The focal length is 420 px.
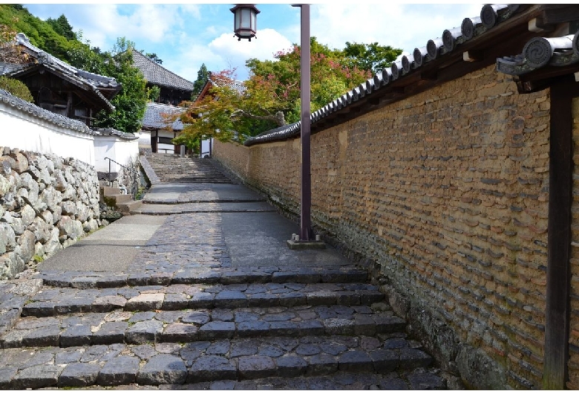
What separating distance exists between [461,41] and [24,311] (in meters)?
5.43

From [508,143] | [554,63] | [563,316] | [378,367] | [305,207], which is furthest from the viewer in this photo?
[305,207]

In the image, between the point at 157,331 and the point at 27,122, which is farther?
the point at 27,122

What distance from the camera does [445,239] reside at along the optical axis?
4.40m

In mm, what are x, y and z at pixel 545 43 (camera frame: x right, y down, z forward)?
(1408, -842, 2293)

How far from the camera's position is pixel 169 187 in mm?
19062

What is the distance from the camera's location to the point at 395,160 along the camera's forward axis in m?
5.66

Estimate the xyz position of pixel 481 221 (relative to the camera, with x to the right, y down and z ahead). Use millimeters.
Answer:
(1733, 225, 3771)

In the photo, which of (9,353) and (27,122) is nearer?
(9,353)

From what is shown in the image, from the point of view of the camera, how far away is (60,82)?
14141 millimetres

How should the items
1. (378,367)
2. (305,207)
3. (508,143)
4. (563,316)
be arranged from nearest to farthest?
(563,316), (508,143), (378,367), (305,207)

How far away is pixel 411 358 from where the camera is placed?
4285mm

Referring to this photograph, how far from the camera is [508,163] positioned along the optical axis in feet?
11.1

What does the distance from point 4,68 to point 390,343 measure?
46.5ft

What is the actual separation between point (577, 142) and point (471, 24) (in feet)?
3.71

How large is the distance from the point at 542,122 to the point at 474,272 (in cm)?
148

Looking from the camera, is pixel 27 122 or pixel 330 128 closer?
pixel 27 122

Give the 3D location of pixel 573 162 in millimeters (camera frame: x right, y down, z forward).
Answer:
(1889, -230, 2779)

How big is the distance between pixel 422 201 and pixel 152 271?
3913 millimetres

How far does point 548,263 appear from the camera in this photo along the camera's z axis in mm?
2920

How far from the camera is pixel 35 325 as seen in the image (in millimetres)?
4660

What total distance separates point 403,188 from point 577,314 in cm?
287

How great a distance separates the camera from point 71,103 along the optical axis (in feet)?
48.7
